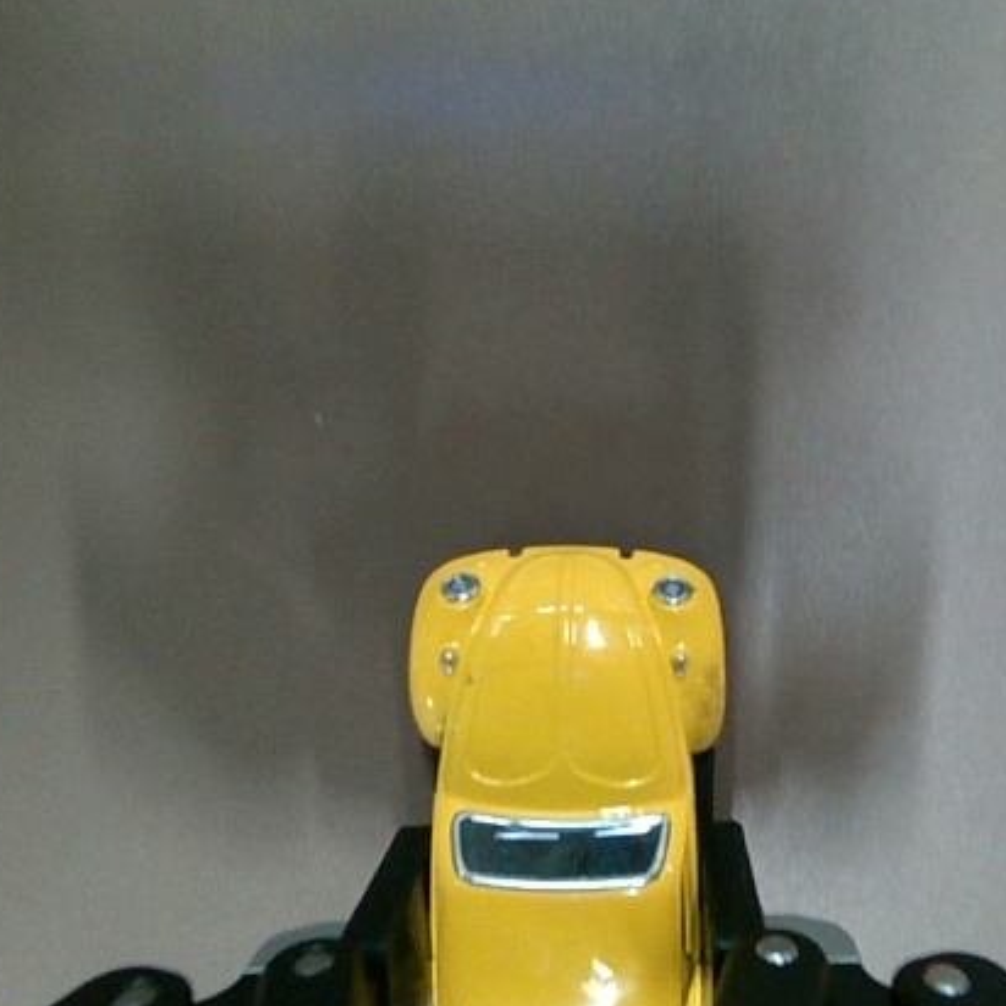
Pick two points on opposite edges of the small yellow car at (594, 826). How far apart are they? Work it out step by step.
Physical size ~ 3.4 cm
Edges: (433, 826), (697, 826)
Size in the image = 697 - 433 = 264 px
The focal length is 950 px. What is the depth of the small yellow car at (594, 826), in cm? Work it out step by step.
Distance from the camera = focal length * physical size / size in the image = 950 * 3.4 / 264 = 12.2 cm
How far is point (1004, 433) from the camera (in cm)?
14.5
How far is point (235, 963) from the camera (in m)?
0.159
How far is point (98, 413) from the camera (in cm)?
14.5
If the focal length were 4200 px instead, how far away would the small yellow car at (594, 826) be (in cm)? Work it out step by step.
Distance from the camera = focal length * physical size / size in the image = 4200 * 3.4 / 264 = 54.1 cm
